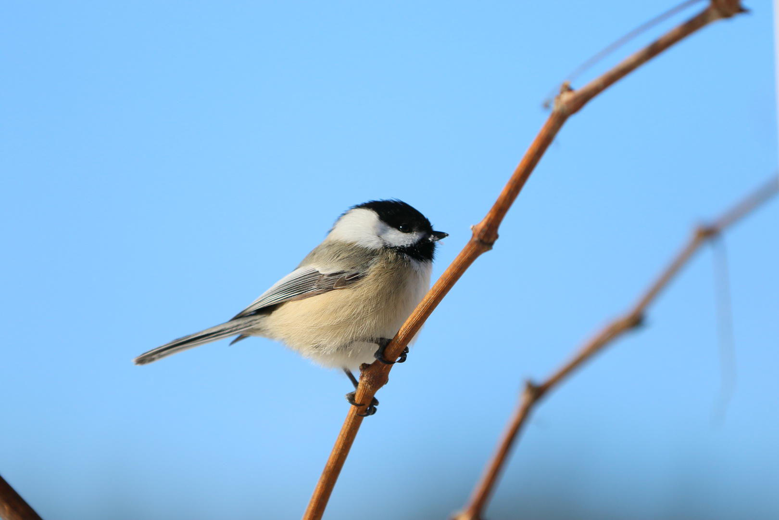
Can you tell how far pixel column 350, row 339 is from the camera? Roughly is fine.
29 cm

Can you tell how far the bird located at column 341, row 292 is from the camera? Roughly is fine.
30 cm

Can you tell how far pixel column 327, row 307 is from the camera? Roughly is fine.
30 cm

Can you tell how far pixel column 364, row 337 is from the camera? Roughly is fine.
29 cm

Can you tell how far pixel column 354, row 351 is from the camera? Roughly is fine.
30 cm

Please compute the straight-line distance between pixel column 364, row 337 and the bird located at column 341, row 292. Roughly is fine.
2 cm

